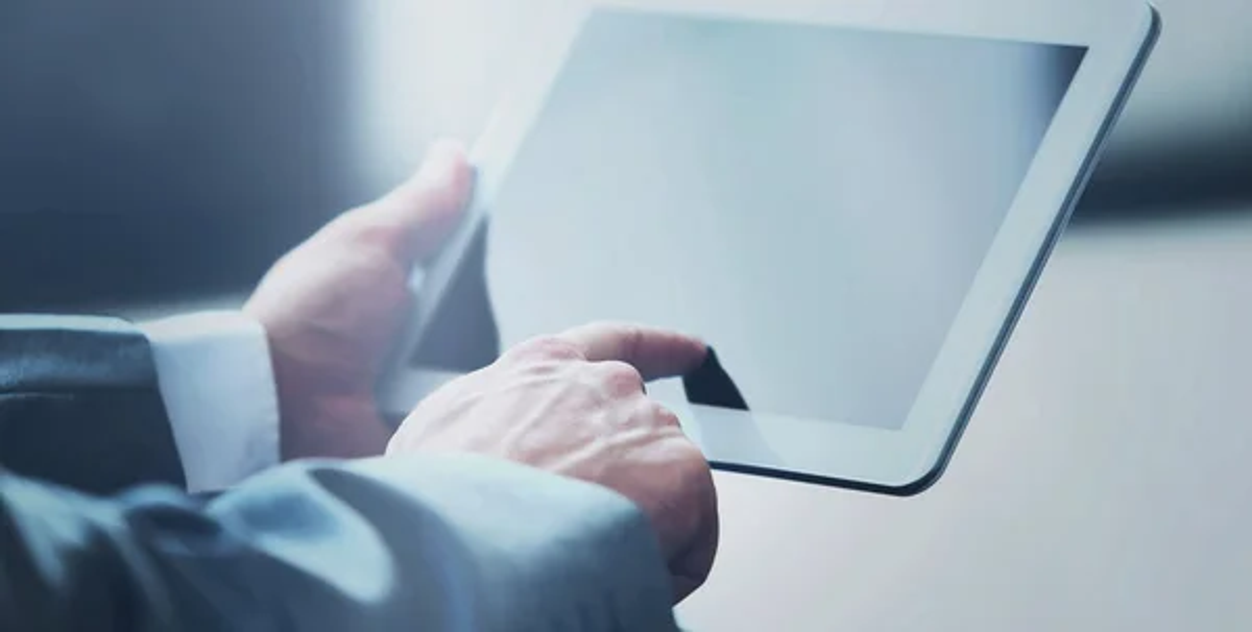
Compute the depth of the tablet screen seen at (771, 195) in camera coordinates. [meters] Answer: 0.86 m
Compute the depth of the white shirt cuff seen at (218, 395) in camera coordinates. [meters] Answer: 0.89 m
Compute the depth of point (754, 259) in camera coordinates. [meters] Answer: 0.85 m
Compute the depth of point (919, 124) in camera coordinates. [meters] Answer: 0.85 m
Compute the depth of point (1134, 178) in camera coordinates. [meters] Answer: 0.82 m
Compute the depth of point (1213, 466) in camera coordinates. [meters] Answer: 0.75 m
